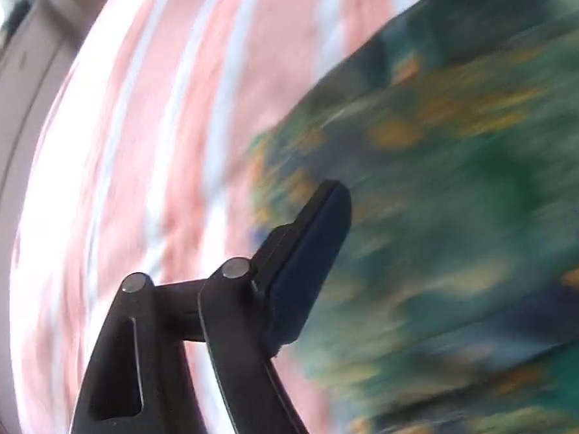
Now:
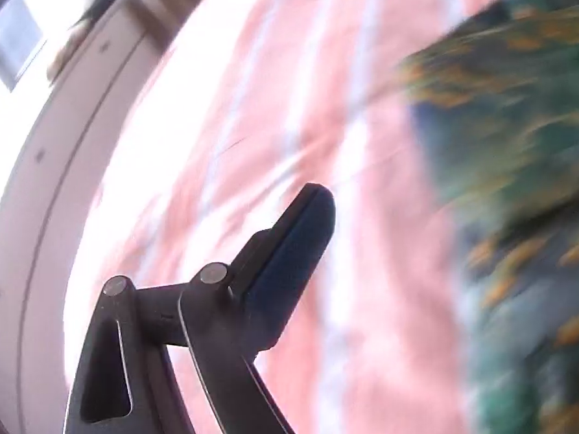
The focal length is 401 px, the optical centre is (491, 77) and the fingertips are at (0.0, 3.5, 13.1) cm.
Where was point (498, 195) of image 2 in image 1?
[360, 385]
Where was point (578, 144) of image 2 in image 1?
[463, 327]
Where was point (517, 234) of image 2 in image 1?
[396, 419]
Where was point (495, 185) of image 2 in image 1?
[353, 374]
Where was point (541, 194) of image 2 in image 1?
[413, 386]
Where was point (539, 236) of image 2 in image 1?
[427, 420]
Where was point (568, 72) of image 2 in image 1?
[457, 192]
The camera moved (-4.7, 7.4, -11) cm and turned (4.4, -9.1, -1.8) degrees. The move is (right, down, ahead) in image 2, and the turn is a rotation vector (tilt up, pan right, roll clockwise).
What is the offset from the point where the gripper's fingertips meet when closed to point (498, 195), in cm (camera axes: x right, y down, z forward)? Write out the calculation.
Same point in image 1: (360, 385)
Lens distortion: too large to triangulate
Estimated depth ≈ 24.2 cm
Right of the camera ≈ 0.4 cm
Down from the camera ≈ 7.4 cm
Offset = (right, down, depth) − fingertips = (0.4, 7.4, 24.2) − (0.0, 3.5, 13.1) = (0.4, 3.9, 11.1) cm
Would the fingertips close on that exact spot? no
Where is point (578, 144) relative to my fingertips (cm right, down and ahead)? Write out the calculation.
Same point in image 1: (463, 327)
Lens distortion: too large to triangulate
Estimated depth ≈ 25.2 cm
Right of the camera ≈ 5.6 cm
Down from the camera ≈ 4.4 cm
Offset = (right, down, depth) − fingertips = (5.6, 4.4, 25.2) − (0.0, 3.5, 13.1) = (5.6, 0.9, 12.1) cm
Would the fingertips close on that exact spot? no
